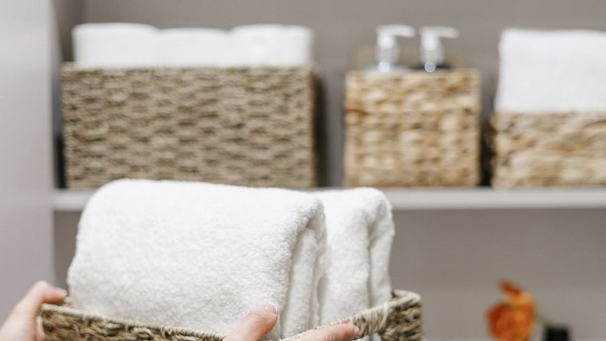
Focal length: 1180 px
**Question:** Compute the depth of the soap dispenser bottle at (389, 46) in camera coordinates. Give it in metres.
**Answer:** roughly 1.50m

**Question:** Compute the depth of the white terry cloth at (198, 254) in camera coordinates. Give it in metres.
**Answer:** roughly 1.09m

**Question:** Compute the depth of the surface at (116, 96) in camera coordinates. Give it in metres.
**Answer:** roughly 1.47m

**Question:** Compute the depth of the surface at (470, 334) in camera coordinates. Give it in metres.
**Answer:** roughly 1.66m

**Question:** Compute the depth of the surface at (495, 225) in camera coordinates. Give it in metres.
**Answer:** roughly 1.65m

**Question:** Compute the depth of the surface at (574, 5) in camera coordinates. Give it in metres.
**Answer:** roughly 1.62m

